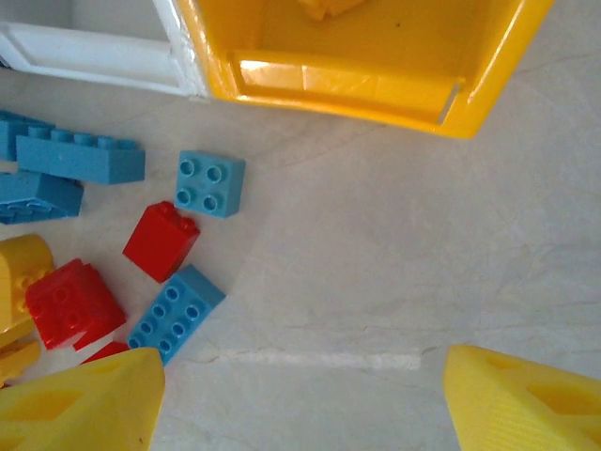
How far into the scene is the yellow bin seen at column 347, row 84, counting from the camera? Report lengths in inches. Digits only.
6.0

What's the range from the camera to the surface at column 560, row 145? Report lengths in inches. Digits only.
6.8

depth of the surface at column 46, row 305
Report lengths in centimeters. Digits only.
21.6

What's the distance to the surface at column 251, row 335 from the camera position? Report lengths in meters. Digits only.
0.235

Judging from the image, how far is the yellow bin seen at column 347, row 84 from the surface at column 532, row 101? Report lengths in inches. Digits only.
3.6

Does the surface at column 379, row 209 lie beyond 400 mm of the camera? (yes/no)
no

